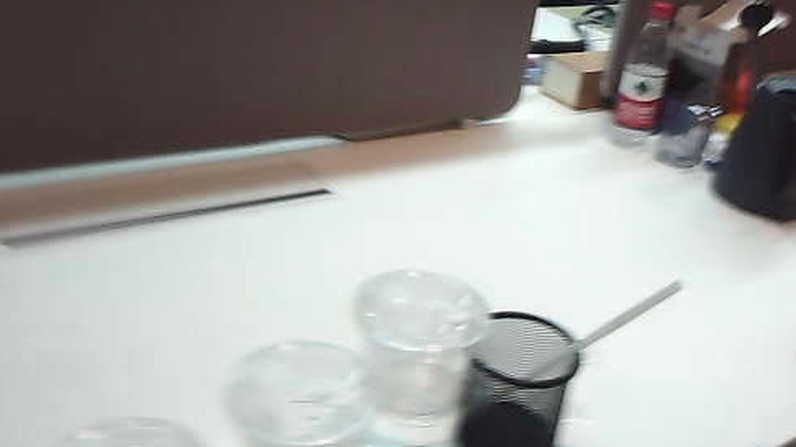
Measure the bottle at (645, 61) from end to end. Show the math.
Real size ≈ 23.1 cm
Opposite edges: (630, 144), (658, 0)
Size in the image = sqrt((658 - 630)^2 + (144 - 0)^2) = 147 px
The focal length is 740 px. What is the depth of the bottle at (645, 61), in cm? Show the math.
Distance from the camera = focal length * real size / size in the image = 740 * 23.1 / 147 = 116.3 cm
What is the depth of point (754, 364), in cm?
74.9
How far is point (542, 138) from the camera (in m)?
1.239
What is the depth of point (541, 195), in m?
1.042
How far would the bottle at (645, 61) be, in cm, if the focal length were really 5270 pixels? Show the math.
Distance from the camera = focal length * real size / size in the image = 5270 * 23.1 / 147 = 828.1 cm
